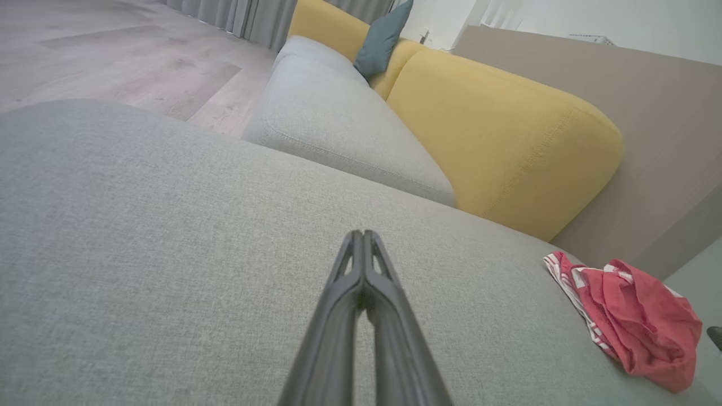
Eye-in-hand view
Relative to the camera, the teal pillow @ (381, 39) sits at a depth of 168.1 centimeters.
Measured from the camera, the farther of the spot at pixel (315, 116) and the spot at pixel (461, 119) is the spot at pixel (461, 119).
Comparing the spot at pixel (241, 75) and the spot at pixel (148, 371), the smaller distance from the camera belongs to the spot at pixel (148, 371).
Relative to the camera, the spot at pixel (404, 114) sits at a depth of 129.8 centimeters.
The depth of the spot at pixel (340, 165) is 61.9 centimeters.
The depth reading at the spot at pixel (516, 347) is 27.4 centimeters.
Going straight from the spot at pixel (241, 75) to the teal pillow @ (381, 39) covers 97.2 centimeters.
